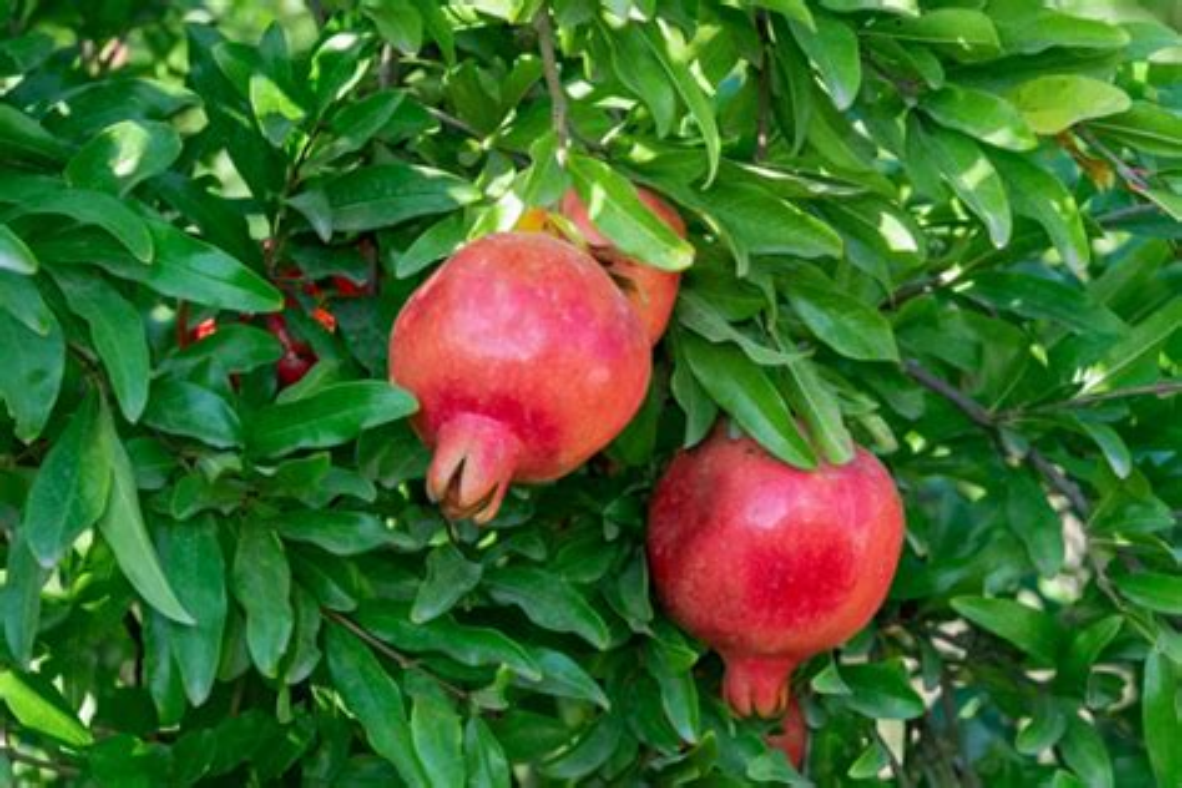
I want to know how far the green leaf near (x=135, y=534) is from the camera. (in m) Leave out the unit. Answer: 1.048
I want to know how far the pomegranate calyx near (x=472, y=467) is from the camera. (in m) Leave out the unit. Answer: 1.017
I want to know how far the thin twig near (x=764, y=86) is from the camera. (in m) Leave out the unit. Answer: 1.173
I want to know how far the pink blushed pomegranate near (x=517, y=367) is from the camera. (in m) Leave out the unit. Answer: 1.014
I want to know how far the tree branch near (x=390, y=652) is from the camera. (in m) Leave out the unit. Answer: 1.133
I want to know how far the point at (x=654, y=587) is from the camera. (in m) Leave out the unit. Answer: 1.196
